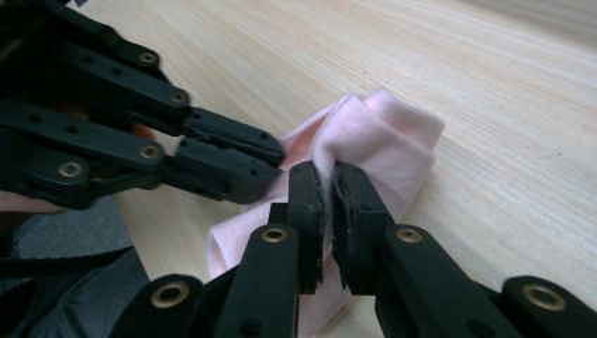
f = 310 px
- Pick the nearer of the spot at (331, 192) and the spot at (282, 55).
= spot at (331, 192)
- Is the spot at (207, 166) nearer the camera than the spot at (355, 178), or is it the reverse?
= spot at (355, 178)
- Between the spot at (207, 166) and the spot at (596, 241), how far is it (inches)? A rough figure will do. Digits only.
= 5
